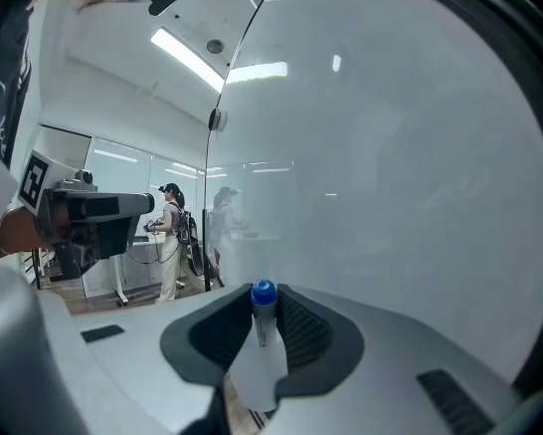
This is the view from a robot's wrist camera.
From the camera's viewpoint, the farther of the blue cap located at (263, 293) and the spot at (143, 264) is the spot at (143, 264).
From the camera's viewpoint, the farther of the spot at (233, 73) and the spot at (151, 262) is the spot at (151, 262).
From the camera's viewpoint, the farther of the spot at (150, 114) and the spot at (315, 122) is the spot at (150, 114).
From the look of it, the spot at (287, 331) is 0.084 m from the camera.
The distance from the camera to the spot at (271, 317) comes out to 0.096 m.
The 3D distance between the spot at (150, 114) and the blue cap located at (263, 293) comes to 3.349 m.
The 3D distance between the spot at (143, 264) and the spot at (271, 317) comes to 2.891 m.
